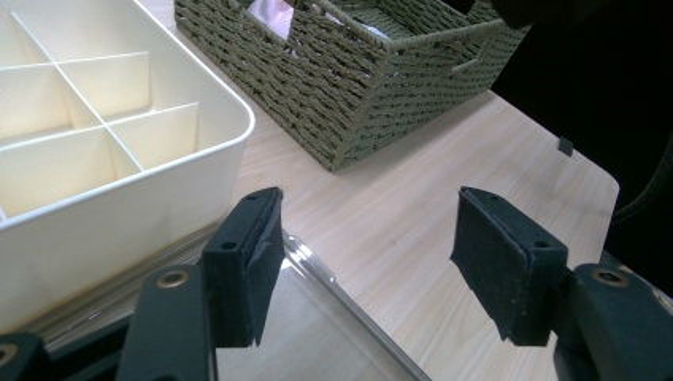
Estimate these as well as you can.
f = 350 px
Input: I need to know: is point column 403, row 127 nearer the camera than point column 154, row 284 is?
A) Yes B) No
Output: B) No
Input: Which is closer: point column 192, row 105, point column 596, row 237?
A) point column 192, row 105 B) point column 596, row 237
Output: A) point column 192, row 105
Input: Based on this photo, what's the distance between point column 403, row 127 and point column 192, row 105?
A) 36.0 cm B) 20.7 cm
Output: B) 20.7 cm
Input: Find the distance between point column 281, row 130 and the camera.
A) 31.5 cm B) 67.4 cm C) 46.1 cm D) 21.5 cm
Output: A) 31.5 cm
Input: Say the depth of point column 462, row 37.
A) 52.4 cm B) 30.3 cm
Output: B) 30.3 cm
